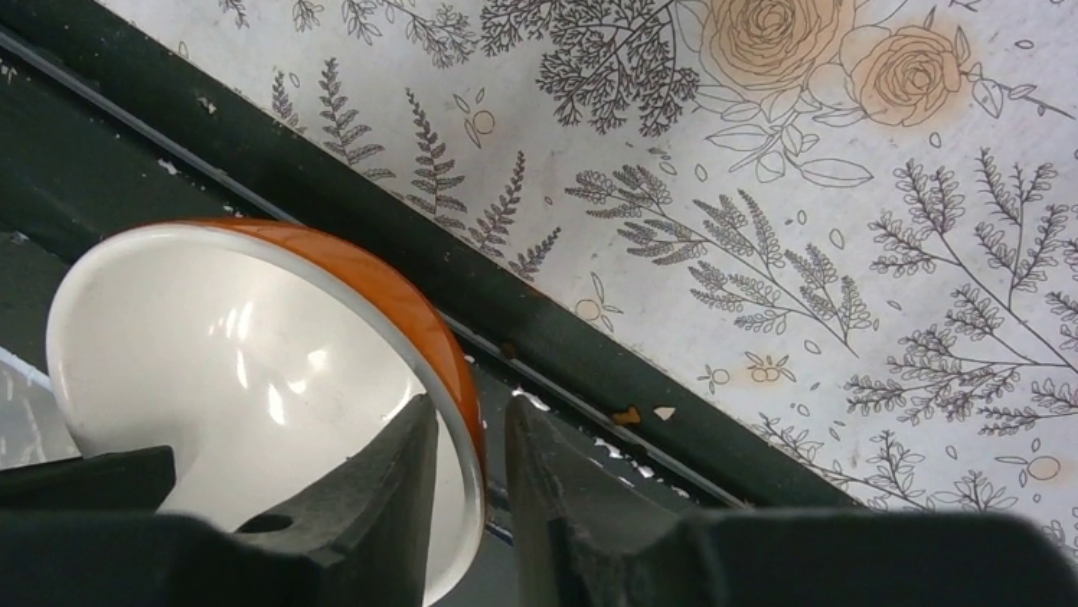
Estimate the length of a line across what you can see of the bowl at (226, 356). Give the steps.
Real size ≈ 10.4 cm
Edges: (54, 304), (478, 457)
Size in pixels = √((478 - 54)² + (457 - 304)²) = 451 px
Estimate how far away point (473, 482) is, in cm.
13.3
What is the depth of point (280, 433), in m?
0.193
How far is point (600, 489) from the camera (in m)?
0.088
